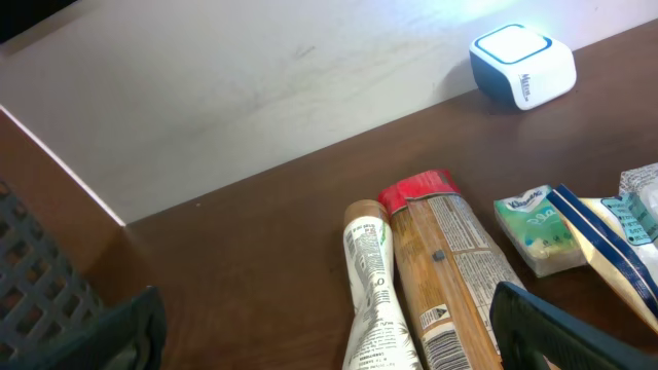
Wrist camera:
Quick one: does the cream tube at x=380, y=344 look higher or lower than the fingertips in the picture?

Lower

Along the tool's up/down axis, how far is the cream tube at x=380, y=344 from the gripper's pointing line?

119 millimeters down

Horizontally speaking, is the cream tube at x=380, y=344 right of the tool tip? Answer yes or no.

Yes

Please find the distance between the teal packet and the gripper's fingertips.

234 millimeters

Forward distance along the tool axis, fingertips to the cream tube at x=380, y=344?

81 millimeters

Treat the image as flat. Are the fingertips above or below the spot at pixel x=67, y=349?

Above

